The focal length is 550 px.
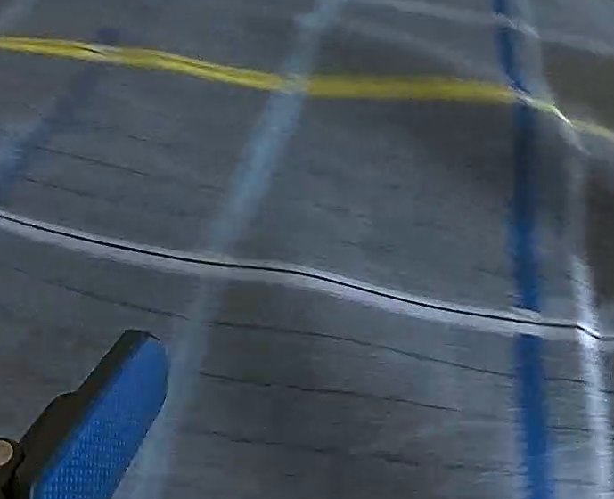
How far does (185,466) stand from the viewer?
0.153 metres

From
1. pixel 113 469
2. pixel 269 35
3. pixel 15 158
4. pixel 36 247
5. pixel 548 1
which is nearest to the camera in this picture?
pixel 113 469

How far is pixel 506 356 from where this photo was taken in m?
0.173

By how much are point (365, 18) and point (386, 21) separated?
0.013 metres

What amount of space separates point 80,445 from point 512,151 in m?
0.214

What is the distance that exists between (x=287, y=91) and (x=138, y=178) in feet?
0.281

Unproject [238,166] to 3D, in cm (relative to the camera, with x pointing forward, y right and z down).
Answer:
(22.9, -2.9, -3.4)

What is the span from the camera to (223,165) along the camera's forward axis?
229 mm

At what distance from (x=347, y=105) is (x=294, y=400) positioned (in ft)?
0.476

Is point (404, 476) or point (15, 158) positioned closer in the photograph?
point (404, 476)

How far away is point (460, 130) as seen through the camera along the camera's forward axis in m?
0.241

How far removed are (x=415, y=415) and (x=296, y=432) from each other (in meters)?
0.037

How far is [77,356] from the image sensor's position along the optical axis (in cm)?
17.4

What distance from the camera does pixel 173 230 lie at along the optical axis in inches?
8.18

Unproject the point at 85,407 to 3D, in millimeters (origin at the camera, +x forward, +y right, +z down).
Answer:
(85, -38, 27)

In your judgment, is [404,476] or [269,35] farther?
[269,35]

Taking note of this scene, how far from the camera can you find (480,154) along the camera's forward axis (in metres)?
0.231

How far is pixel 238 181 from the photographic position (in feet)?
0.733

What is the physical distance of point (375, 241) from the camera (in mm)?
204

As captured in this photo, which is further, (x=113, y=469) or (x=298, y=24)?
(x=298, y=24)

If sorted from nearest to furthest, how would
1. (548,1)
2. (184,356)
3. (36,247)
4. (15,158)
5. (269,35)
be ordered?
(184,356)
(36,247)
(15,158)
(269,35)
(548,1)

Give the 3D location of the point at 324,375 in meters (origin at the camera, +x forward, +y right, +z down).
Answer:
(0.172, 0.005, 0.040)
